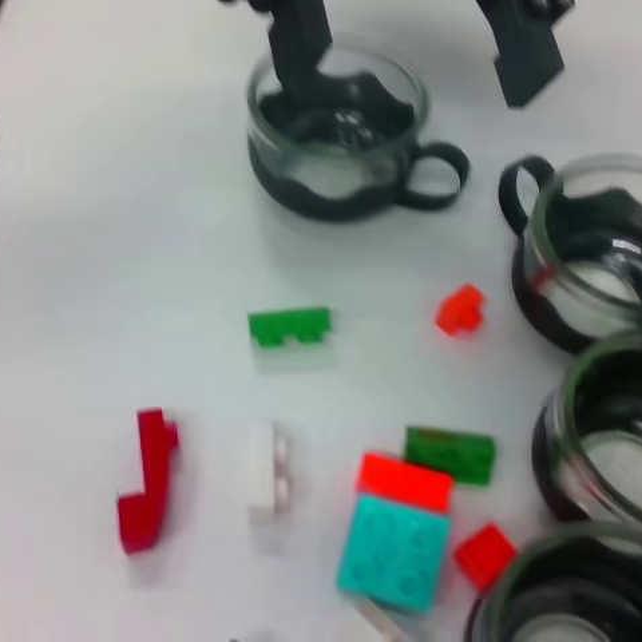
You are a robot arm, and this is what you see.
<question>Tell me the width of the green block at [464, 455] in the real world.</question>
<answer>1.4 centimetres</answer>
<question>Estimate the physical length of the green block at [464, 455] from the picture.</question>
<answer>3.1 centimetres</answer>
<question>How far away does the green block at [464, 455] sit from the point where this was shot?</question>
<answer>28.4 centimetres</answer>
